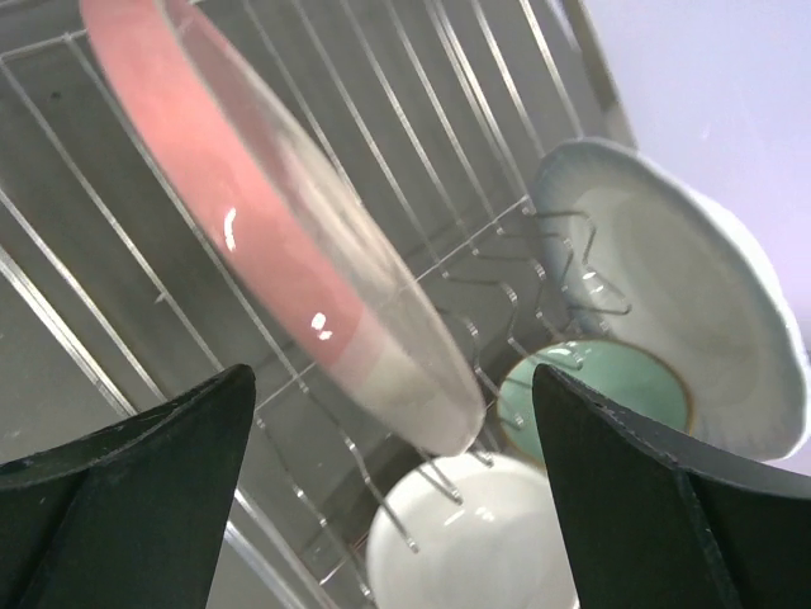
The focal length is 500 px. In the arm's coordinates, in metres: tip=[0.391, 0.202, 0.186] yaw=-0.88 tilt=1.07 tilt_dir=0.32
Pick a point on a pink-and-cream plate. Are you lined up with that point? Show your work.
Pink-and-cream plate: at (273, 242)
Where the gripper would land if lowered straight down: (393, 376)
Gap right in the image ≈ -0.048 m
Gap up in the image ≈ 0.030 m
Image right, in the arm's axes = (cos(yaw), sin(yaw)) = (cos(-0.88), sin(-0.88)) = (0.637, -0.771)
Image up, in the arm's axes = (-sin(yaw), cos(yaw)) = (0.771, 0.637)
Move = gap right × image right + gap up × image up = -0.048 × (0.637, -0.771) + 0.030 × (0.771, 0.637) = (-0.007, 0.056) m
New position = tip + move = (0.391, 0.202) + (-0.007, 0.056) = (0.384, 0.258) m
Length of the move = √((-0.007)² + 0.056²) = 0.056 m
Lined up (within 0.02 m)? 0.056 ≥ 0.02, so no
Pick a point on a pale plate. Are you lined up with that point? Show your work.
Pale plate: at (672, 319)
Where the gripper would land if lowered straight down: (393, 376)
Gap right in the image ≈ 0.225 m
Gap up in the image ≈ 0.028 m
Image right, in the arm's axes = (cos(yaw), sin(yaw)) = (cos(-0.88), sin(-0.88)) = (0.637, -0.771)
Image up, in the arm's axes = (-sin(yaw), cos(yaw)) = (0.771, 0.637)
Move = gap right × image right + gap up × image up = 0.225 × (0.637, -0.771) + 0.028 × (0.771, 0.637) = (0.165, -0.156) m
New position = tip + move = (0.391, 0.202) + (0.165, -0.156) = (0.556, 0.046) m
Length of the move = √(0.165² + (-0.156)²) = 0.227 m
Lined up (within 0.02 m)? 0.227 ≥ 0.02, so no
